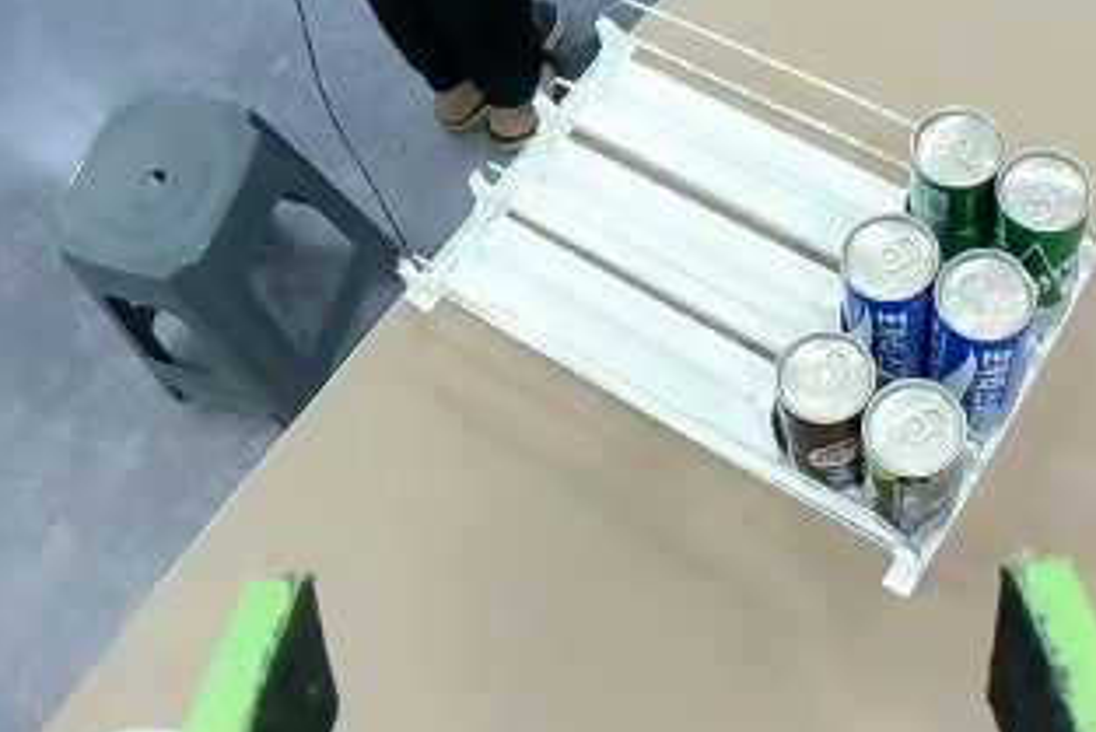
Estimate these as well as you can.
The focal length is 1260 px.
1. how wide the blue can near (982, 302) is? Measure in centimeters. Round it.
Probably around 5cm.
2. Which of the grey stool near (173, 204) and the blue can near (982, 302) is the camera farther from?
My answer is the grey stool.
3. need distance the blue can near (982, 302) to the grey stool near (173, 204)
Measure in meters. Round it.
Roughly 1.17m.
